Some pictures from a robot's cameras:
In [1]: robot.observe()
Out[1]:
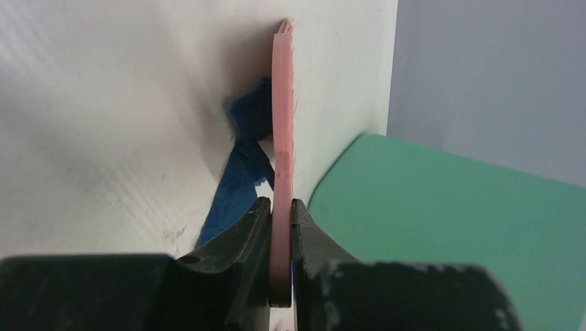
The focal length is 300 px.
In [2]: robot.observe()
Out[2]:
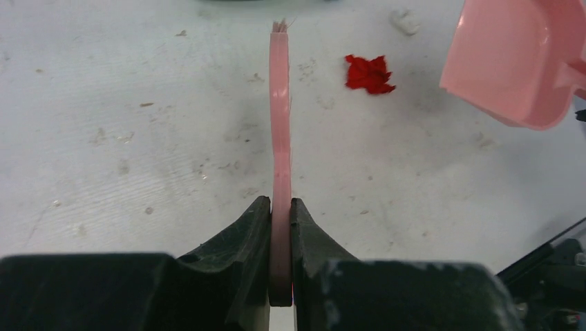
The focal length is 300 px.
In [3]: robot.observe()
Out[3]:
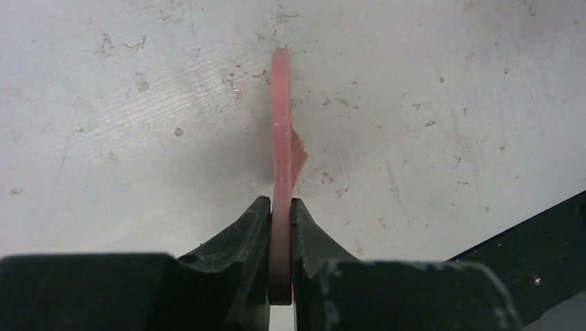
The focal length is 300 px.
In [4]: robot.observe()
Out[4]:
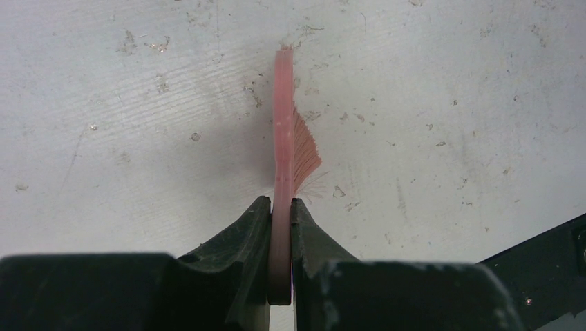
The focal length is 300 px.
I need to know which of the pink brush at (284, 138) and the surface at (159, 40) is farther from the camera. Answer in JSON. {"value": "surface at (159, 40)"}
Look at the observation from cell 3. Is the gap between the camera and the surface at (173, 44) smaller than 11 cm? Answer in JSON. {"value": false}
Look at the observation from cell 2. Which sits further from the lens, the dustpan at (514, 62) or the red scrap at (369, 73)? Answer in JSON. {"value": "red scrap"}
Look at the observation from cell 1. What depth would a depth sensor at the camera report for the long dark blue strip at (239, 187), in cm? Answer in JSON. {"value_cm": 24.4}
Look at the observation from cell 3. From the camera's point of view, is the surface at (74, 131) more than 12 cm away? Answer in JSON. {"value": true}
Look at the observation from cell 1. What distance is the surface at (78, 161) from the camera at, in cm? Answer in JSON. {"value_cm": 14.4}
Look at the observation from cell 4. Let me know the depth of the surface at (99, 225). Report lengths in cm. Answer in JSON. {"value_cm": 24.8}
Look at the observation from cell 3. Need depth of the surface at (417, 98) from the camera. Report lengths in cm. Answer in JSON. {"value_cm": 29.8}
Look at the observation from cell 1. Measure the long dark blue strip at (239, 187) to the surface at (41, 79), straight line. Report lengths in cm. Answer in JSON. {"value_cm": 14.6}
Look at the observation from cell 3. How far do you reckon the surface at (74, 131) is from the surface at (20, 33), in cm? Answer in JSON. {"value_cm": 7.9}
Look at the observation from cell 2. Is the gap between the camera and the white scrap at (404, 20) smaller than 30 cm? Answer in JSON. {"value": false}
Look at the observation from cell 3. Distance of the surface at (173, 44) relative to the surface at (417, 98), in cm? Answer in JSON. {"value_cm": 23.3}
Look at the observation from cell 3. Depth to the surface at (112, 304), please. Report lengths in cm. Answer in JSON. {"value_cm": 3.1}
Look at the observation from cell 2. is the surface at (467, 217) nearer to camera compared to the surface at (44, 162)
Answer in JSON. {"value": false}
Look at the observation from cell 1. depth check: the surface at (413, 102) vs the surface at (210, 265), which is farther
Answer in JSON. {"value": "surface at (413, 102)"}
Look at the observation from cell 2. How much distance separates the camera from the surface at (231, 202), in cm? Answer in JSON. {"value_cm": 32.1}
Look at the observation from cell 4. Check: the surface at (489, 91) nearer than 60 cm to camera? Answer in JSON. {"value": true}
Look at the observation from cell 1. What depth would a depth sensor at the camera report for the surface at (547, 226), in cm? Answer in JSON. {"value_cm": 27.8}
